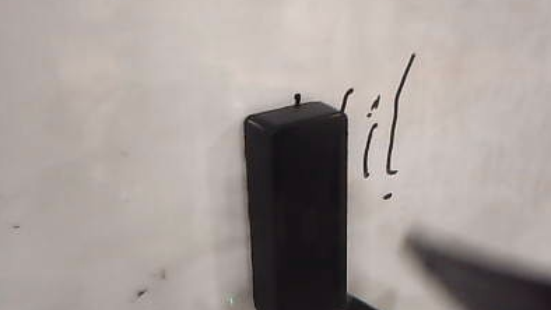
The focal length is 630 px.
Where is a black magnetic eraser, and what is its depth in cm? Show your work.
Pixel: (295, 144)
Endpoints: (249, 217), (346, 217)
Span in the image = 346 - 249 = 97 px
Physical span ≈ 5.3 cm
Depth = focal length * physical span / span in the image = 630 * 5.3 / 97 = 34.4 cm
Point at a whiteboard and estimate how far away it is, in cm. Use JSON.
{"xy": [59, 23], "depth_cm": 26.8}
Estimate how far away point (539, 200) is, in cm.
48.1
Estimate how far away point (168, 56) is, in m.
0.30
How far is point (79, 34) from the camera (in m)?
0.27
